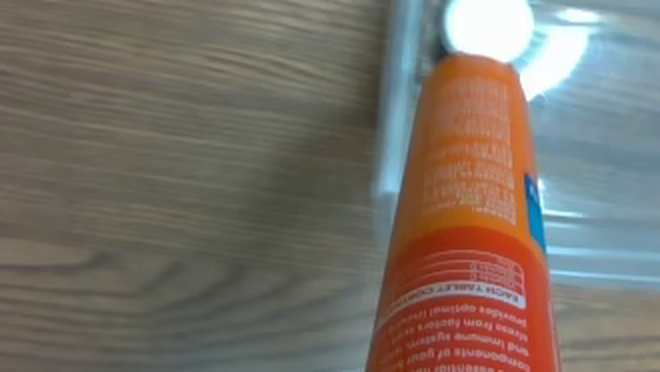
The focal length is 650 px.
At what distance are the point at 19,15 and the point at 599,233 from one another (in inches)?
12.41

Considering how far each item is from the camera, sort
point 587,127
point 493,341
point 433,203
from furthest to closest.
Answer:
point 587,127 → point 433,203 → point 493,341

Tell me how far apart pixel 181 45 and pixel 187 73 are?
1.4cm

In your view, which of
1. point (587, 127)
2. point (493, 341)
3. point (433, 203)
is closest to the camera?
point (493, 341)

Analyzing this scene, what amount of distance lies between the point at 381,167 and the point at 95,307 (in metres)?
0.165

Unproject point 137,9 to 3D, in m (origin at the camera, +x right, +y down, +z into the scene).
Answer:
(-0.093, -0.087, 0.343)

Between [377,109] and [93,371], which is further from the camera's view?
[93,371]

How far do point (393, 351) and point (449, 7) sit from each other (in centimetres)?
16.4

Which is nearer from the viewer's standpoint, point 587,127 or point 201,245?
point 587,127

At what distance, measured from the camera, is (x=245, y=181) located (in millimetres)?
350

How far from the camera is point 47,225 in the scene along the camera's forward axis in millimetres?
362

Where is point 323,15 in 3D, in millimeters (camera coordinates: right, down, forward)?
(-2, -87, 336)

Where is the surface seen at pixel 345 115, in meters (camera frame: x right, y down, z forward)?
(0.009, -0.037, 0.342)

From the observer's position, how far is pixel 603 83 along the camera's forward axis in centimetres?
32.8

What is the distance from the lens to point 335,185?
347mm

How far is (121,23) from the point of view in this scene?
1.131ft

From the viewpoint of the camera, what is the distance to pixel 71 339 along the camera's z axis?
1.211ft

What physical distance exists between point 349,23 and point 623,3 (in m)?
0.145

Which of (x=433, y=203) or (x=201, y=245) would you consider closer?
(x=433, y=203)

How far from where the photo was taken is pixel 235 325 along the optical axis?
361 millimetres

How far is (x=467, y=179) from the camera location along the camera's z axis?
0.376 feet

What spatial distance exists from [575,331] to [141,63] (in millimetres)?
270

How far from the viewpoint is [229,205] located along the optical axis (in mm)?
353
